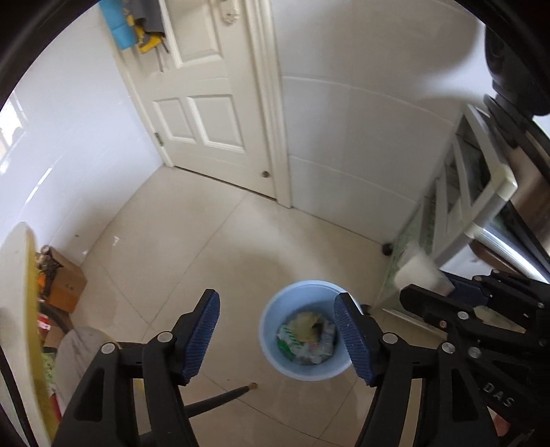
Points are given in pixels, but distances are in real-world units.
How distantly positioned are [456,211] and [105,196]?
4.993 ft

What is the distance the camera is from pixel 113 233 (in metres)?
1.045

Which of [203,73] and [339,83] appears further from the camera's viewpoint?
[203,73]

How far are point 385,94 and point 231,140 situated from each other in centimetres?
61.7

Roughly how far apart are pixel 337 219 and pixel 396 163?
0.391m

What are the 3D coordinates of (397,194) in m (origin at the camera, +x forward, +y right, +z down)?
(0.621, 0.377, -0.142)

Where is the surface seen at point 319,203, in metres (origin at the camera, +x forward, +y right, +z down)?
(0.874, 0.164, -0.144)

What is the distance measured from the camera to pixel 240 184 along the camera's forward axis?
3.490 ft

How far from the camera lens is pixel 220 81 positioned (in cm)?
57.2

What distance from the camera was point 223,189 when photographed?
1.101 meters

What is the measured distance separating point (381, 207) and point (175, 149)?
3.550 ft

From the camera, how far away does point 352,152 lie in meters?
0.593

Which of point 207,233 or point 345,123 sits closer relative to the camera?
point 345,123

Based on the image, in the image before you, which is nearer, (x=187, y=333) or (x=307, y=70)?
(x=187, y=333)

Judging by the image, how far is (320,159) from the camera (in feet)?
2.225

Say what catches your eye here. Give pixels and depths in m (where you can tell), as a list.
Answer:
- blue bin (306, 370)
- yellow wrapper (304, 322): 0.687 m

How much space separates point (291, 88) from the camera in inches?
19.78

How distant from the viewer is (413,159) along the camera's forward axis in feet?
1.602
